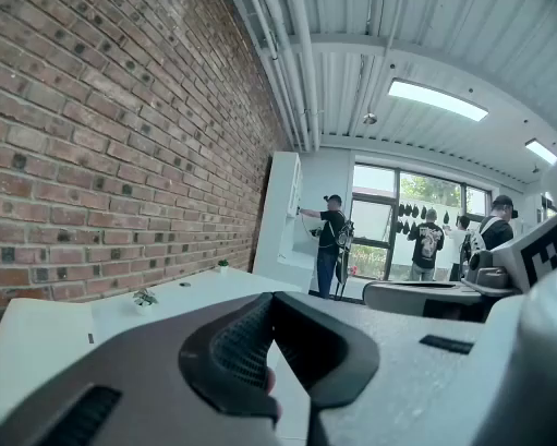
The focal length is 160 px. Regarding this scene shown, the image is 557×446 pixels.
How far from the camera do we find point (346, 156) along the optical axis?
9.828 ft

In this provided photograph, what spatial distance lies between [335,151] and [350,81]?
4.805 ft

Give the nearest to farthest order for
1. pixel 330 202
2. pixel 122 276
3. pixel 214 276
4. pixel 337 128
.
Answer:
1. pixel 122 276
2. pixel 214 276
3. pixel 330 202
4. pixel 337 128

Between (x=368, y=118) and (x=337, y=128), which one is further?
(x=337, y=128)

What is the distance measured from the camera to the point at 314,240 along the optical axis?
9.062ft

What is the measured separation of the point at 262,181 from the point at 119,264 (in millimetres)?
1492

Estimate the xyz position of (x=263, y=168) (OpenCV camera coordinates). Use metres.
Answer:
(-0.161, -0.587, 1.709)

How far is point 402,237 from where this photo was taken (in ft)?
10.067

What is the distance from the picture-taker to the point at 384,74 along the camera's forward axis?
131.6 cm

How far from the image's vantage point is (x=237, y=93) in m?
0.960

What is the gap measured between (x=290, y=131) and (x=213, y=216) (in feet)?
7.025

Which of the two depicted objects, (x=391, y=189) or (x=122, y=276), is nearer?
(x=122, y=276)

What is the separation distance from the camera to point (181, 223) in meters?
0.762

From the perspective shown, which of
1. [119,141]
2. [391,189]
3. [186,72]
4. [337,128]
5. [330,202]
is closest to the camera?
[119,141]

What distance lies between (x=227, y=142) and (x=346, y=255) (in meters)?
2.049

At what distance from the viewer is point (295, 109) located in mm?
1865

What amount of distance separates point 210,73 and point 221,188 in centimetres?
71.1

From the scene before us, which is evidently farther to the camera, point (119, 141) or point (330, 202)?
point (330, 202)

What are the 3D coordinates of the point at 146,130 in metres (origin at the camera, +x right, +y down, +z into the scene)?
(-0.502, -0.350, 0.466)

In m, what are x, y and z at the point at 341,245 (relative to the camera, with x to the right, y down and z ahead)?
(0.839, 0.309, 2.137)

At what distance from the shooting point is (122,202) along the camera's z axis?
1.470 ft

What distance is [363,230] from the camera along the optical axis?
126.03 inches

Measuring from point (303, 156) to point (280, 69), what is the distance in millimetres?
1942
